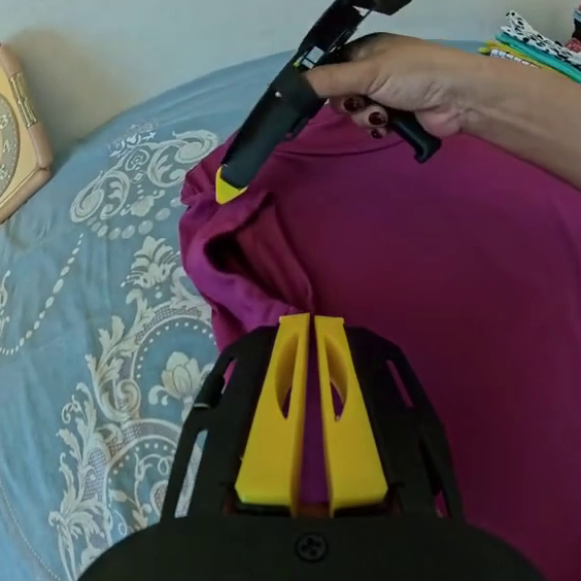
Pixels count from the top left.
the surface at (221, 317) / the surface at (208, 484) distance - 160 millimetres.
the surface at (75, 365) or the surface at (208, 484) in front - The surface at (208, 484).
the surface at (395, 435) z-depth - 67 millimetres.
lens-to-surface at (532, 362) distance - 162 millimetres.
